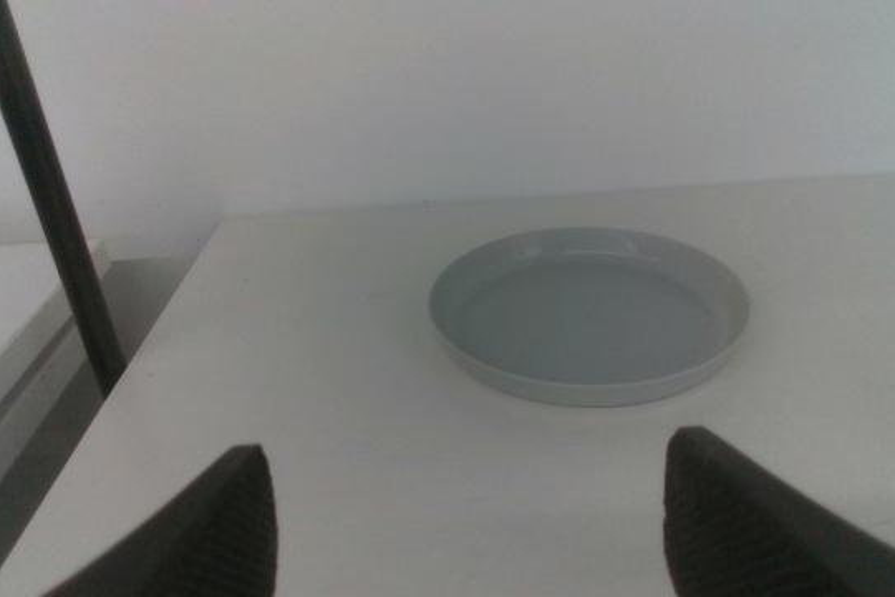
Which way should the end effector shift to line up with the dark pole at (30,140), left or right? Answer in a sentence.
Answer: To reach the dark pole at (30,140), the hand has to go left.
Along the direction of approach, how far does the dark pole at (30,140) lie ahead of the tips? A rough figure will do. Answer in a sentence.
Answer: Looking down the gripper's axis, the fingertips are behind the dark pole at (30,140) by 0.29 m.
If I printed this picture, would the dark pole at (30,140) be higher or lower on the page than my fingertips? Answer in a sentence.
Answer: The dark pole at (30,140) is higher in the picture.
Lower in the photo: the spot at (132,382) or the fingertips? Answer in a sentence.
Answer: The fingertips are lower in the photo.
